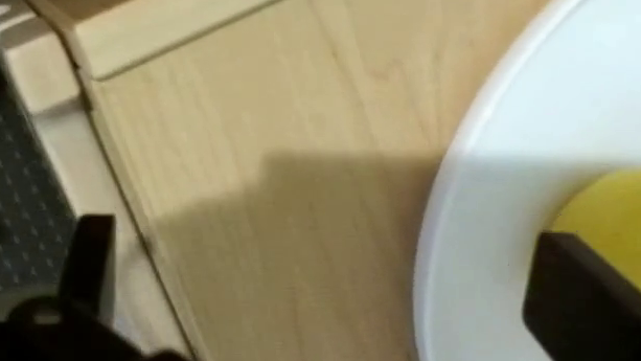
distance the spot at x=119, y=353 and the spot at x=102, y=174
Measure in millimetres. ~165 mm
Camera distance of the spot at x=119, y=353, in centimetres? ~10.3 cm
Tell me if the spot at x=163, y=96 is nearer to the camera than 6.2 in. no
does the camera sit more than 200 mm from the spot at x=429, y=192 yes
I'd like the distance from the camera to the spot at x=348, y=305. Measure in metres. ~0.299 m
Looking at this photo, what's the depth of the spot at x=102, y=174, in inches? ~10.2 in
